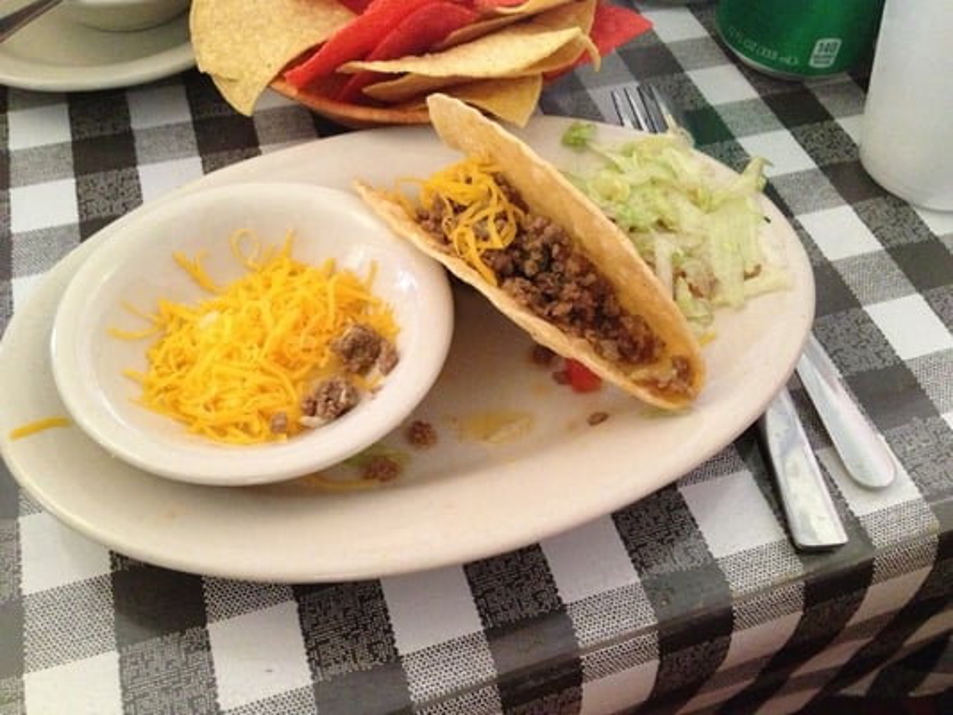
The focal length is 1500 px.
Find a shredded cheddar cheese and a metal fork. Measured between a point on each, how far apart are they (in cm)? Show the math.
Shredded cheddar cheese: pixel (254, 342), depth ≈ 52.2 cm
Metal fork: pixel (780, 410), depth ≈ 52.7 cm
Gap in the image plane ≈ 18.6 cm
Depth gap = 52.7 − 52.2 = 0.5 cm
Distance = √(gap in the image plane² + depth gap²) = √(18.6² + 0.5²) = 18.6 cm
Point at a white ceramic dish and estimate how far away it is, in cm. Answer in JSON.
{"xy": [163, 279], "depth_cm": 54.6}
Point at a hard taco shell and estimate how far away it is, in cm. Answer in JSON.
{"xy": [590, 242], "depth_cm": 52.6}
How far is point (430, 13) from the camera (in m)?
0.575
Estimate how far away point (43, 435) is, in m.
0.491
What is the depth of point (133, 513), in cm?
47.4
